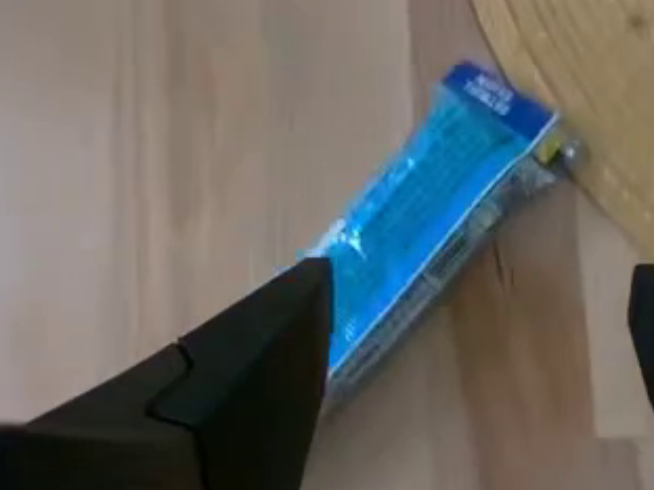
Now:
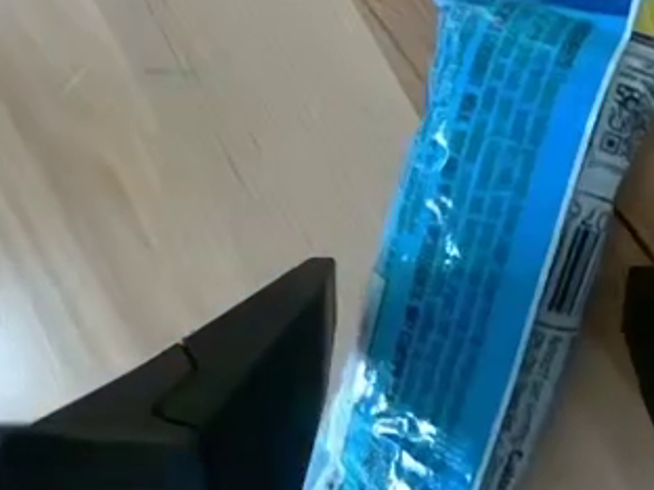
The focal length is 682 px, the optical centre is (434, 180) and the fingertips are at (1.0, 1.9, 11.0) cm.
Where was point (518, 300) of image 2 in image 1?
[416, 258]
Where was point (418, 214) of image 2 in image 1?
[381, 195]
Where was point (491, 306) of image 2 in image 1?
[401, 255]
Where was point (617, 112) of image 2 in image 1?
[507, 185]
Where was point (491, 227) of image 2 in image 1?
[419, 214]
